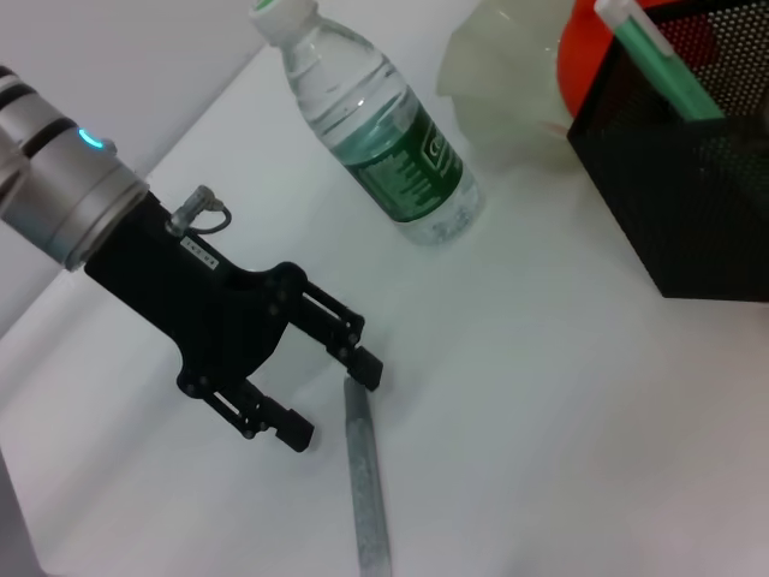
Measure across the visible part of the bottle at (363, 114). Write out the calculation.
Physical size ~ 5.8 cm
Edges: (323, 143), (406, 83)
Size in the image = sqrt((406 - 323)**2 + (143 - 83)**2) = 102 px
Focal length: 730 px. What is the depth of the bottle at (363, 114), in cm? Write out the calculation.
Depth = focal length * physical size / size in the image = 730 * 5.8 / 102 = 41.5 cm
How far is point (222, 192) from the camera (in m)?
0.712
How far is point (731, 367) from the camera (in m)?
0.306
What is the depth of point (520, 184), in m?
0.458
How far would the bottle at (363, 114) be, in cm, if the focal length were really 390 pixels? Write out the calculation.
Depth = focal length * physical size / size in the image = 390 * 5.8 / 102 = 22.2 cm
